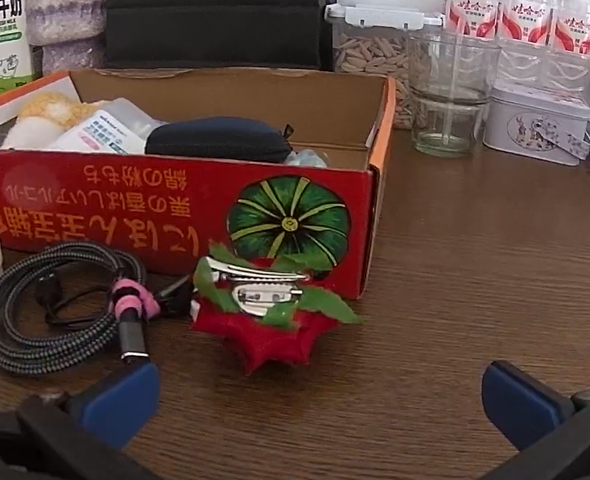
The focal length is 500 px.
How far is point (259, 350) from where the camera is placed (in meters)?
0.185

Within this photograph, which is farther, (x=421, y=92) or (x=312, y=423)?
(x=421, y=92)

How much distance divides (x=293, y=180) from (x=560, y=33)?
0.435m

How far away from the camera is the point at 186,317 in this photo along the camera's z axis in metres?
0.238

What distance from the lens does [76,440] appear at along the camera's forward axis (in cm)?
7.1

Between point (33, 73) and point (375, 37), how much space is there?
461 millimetres

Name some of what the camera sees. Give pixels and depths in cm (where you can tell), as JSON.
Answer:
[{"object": "coiled braided cable", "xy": [65, 305]}, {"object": "red felt flower hair clip", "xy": [277, 307], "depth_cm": 19.5}]

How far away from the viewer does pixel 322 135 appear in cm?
44.2

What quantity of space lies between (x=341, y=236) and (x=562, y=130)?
329 mm

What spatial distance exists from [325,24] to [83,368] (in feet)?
1.336

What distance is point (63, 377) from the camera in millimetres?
198

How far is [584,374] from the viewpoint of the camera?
0.653ft

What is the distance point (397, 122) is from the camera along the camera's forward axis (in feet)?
1.645

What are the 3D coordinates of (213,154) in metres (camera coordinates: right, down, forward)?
(-0.039, -0.040, 0.234)

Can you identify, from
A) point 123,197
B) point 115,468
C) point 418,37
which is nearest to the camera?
point 115,468

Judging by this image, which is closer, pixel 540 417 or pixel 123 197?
pixel 540 417

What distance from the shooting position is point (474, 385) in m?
0.198

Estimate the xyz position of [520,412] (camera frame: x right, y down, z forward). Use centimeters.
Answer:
(5.2, 4.0, 10.3)
